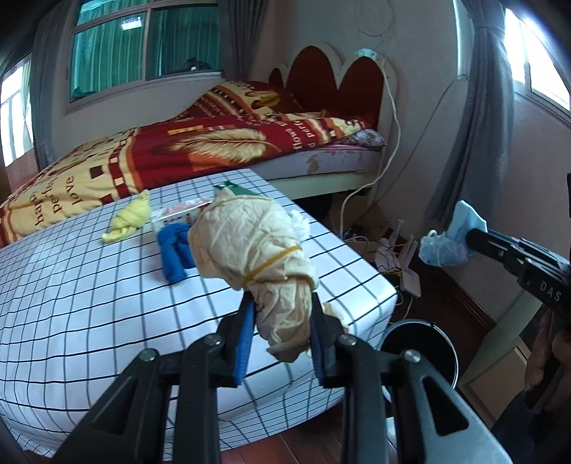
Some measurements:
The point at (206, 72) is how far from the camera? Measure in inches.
58.6in.
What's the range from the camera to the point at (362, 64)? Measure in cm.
79.7cm.
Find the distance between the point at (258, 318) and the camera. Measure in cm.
10.4cm.
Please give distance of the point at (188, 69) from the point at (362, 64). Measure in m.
1.633m.
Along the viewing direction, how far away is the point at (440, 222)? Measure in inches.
26.6in.
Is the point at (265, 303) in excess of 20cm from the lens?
No.
